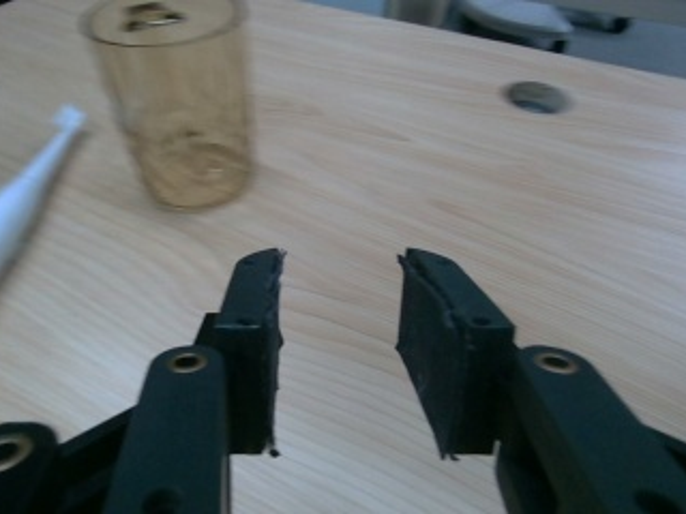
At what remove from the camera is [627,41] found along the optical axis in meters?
1.747

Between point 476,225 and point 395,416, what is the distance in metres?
0.126

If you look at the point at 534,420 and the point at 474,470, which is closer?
the point at 534,420

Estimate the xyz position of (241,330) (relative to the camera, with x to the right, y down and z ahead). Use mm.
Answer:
(-16, 12, 72)

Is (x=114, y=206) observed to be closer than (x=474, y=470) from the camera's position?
No

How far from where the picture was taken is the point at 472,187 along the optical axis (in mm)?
295

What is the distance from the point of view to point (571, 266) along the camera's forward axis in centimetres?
25.4

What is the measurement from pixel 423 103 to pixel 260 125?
4.91 inches

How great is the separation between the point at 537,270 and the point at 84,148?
0.297 m

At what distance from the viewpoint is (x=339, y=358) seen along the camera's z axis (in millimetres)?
211

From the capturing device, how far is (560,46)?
1651mm

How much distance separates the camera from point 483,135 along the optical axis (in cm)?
33.4

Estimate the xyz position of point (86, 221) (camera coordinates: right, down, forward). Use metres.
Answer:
(-0.151, -0.021, 0.261)

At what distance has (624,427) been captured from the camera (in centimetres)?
5.9

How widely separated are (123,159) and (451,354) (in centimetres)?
28.9

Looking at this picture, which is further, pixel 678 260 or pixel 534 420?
pixel 678 260

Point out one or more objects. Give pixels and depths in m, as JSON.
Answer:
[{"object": "mug", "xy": [174, 101], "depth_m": 0.221}]

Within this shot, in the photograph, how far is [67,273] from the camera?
23.4cm
